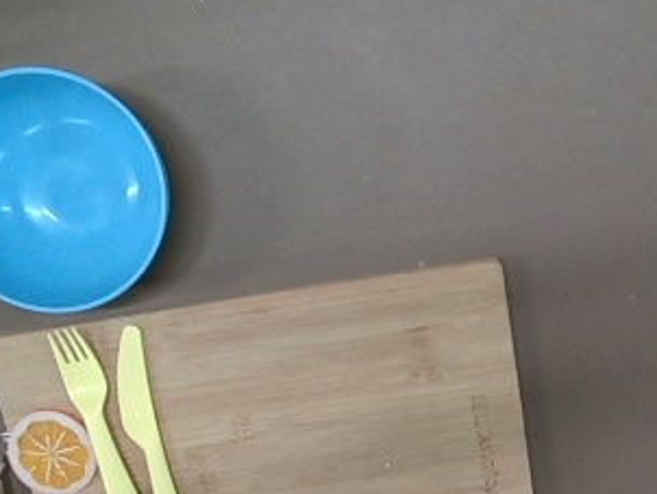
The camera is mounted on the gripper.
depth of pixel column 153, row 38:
53.5 centimeters
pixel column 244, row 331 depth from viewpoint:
53.6 centimeters
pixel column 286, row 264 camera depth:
54.2 centimeters
